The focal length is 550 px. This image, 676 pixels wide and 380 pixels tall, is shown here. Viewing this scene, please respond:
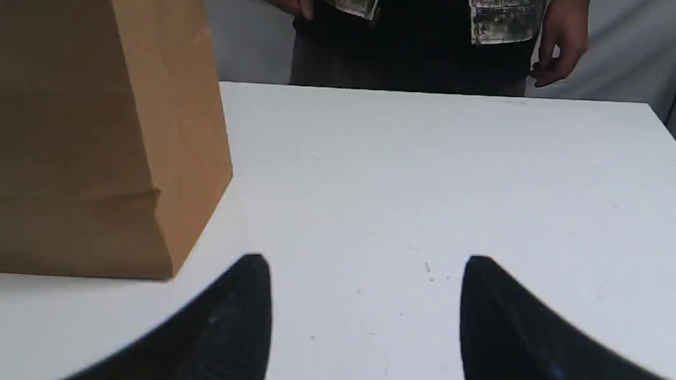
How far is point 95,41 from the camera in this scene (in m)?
0.310

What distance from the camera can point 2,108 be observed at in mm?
333

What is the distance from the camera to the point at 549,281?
0.408 meters

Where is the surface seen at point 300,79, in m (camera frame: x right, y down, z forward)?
(-0.059, -0.173, 0.869)

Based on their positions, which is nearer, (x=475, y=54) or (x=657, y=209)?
(x=657, y=209)

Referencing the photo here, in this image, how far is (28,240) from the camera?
1.261 ft

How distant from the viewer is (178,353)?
7.8cm

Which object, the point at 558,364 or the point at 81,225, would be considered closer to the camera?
the point at 558,364

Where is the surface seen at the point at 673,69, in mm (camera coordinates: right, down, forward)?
(845, -305, 1366)

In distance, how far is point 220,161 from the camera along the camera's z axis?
0.482m

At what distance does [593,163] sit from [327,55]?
411 mm

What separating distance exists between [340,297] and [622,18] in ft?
4.139

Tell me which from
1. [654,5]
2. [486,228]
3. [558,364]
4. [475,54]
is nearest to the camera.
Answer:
[558,364]

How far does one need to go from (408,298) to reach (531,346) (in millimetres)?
314

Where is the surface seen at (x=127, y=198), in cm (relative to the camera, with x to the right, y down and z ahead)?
(-13.4, 0.5, 36.3)

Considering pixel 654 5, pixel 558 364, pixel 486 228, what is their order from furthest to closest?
pixel 654 5, pixel 486 228, pixel 558 364

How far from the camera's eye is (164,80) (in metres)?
0.363

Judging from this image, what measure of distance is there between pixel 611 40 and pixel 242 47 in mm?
904

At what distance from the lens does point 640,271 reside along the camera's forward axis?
42.1 cm

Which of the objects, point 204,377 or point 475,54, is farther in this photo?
point 475,54

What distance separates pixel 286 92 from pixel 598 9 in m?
0.983

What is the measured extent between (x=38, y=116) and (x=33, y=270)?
12.3cm

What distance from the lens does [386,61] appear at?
0.789 meters
